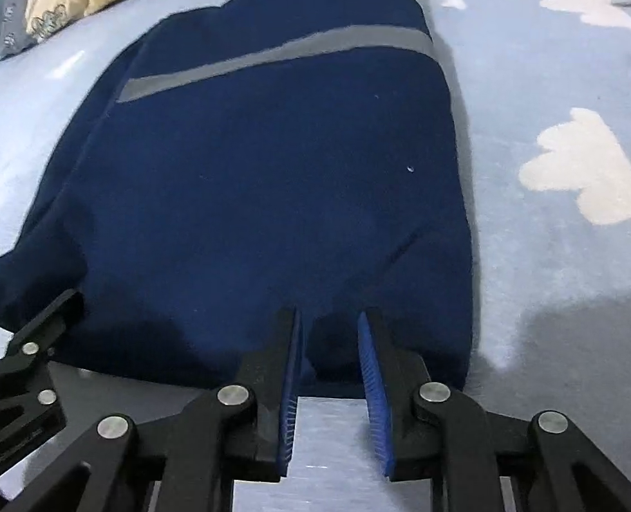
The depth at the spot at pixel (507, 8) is 29 cm.
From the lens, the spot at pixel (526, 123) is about 21 cm away.
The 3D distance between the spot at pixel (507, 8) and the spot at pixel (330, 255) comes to 33 cm.
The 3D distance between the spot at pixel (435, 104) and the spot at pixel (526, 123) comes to 8 cm.
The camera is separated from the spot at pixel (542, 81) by 23 cm.
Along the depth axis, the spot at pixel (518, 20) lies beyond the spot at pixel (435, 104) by 9 cm.
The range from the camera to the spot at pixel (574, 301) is 15 cm.
